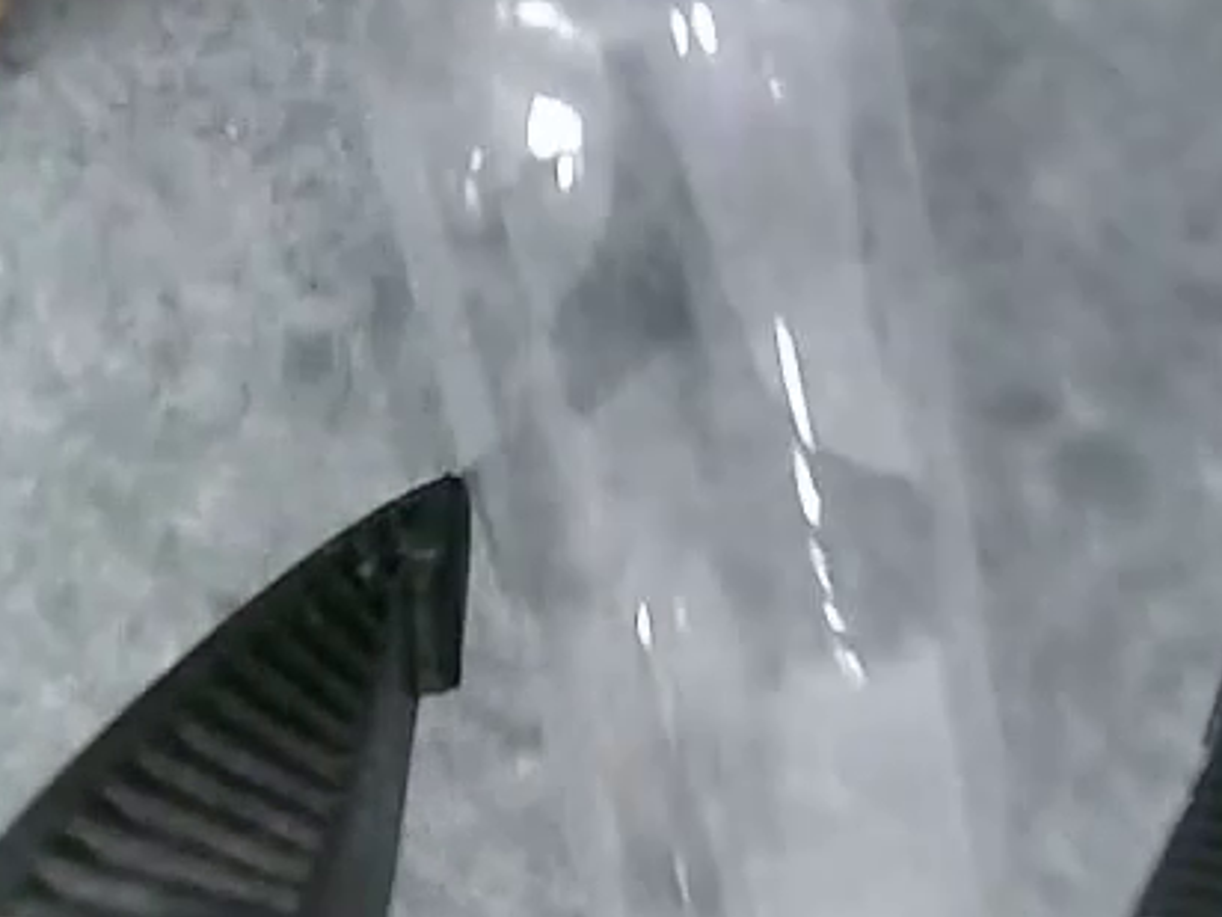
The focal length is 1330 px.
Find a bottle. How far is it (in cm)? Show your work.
Position in the image: (725, 413)
Edges: (435, 347), (933, 267)
Apparent span = √((933 − 435)² + (347 − 267)²) = 504 px
Real span ≈ 5.0 cm
Distance from the camera = focal length × real span ÷ apparent span = 1330 × 5.0 ÷ 504 = 13.2 cm
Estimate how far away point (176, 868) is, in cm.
8.5
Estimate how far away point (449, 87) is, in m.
0.125
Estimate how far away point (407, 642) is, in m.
0.114
